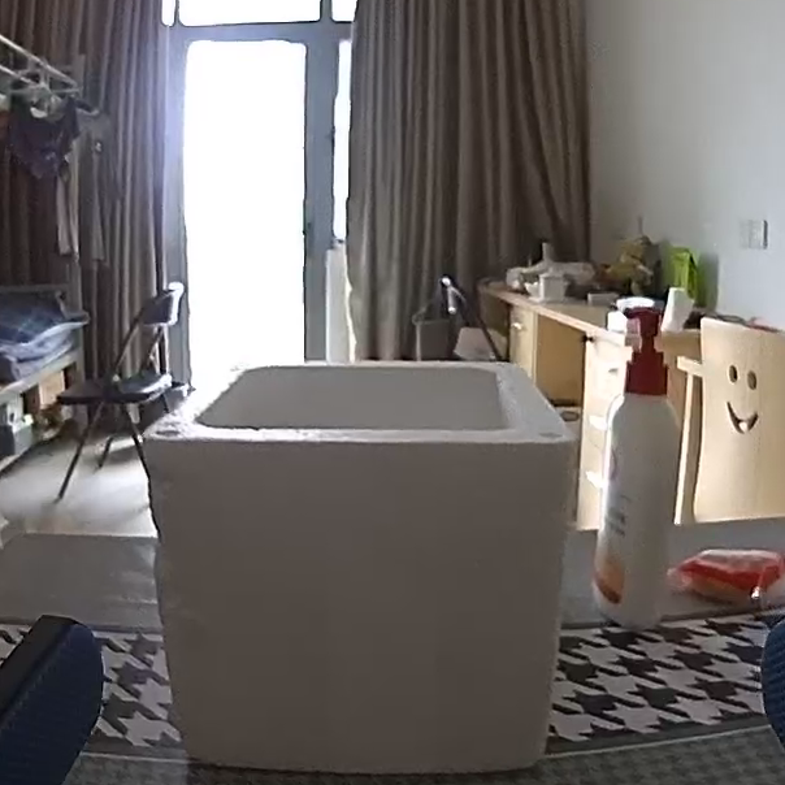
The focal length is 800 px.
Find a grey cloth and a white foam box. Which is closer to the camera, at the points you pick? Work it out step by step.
Grey cloth: pixel (471, 89), depth ≈ 379.3 cm
White foam box: pixel (361, 528), depth ≈ 31.0 cm
Depths: 31.0 < 379.3
Answer: white foam box
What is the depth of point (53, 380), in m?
3.309
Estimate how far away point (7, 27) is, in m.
3.385
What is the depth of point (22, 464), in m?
3.116
